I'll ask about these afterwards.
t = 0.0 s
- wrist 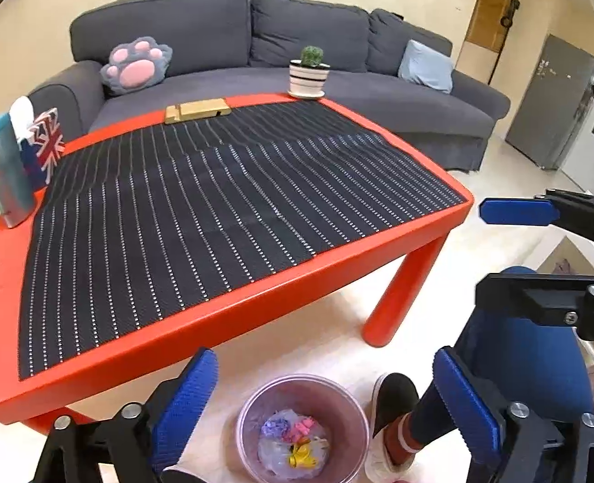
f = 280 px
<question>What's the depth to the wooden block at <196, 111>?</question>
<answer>I'd say 47.4 centimeters.</answer>
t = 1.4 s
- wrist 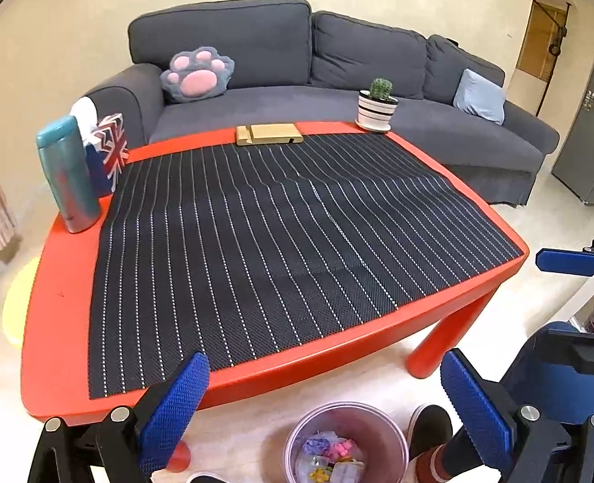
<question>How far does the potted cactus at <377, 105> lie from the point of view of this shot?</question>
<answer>The depth is 57.4 centimeters.</answer>
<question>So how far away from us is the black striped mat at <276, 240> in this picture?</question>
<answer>The camera is 31.9 centimeters from the black striped mat at <276, 240>.</answer>
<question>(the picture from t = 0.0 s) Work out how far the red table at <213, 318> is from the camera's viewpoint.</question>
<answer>Approximately 20.2 centimeters.</answer>
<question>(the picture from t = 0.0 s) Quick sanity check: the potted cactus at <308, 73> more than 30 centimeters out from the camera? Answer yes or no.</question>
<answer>yes</answer>
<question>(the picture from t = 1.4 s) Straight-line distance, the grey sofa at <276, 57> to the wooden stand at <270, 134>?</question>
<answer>I'd say 79.6 centimeters.</answer>
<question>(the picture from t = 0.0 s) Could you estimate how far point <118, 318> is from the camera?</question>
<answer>18.5 centimeters, roughly.</answer>
